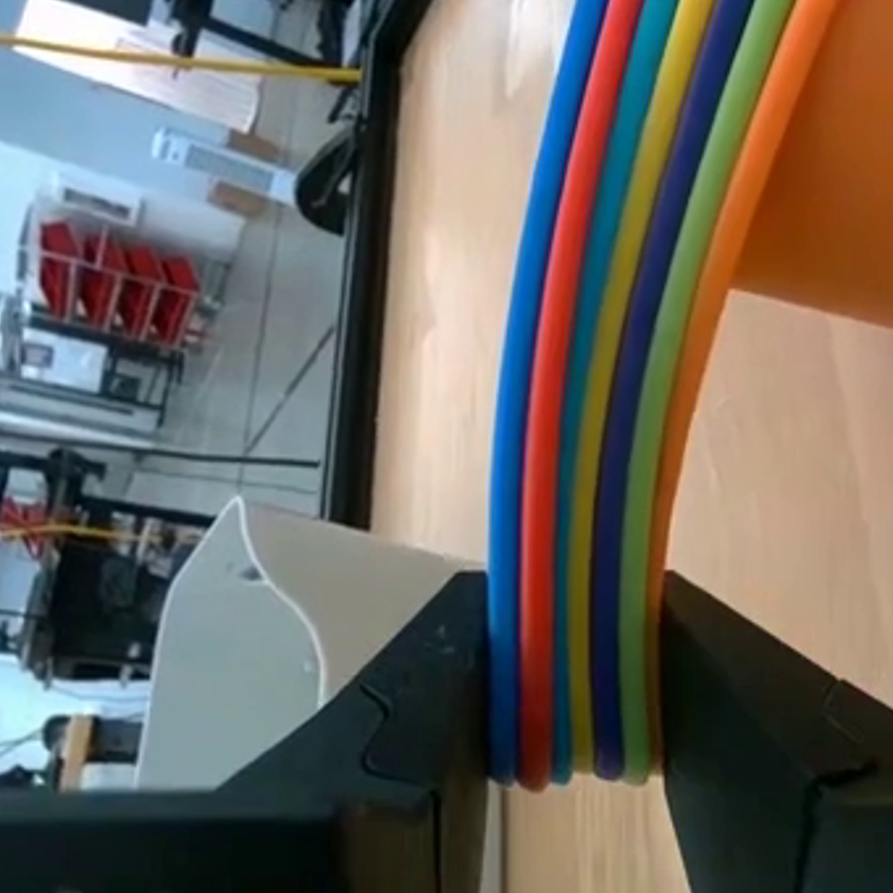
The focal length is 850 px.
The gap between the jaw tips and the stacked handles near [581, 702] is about 2 centimeters.
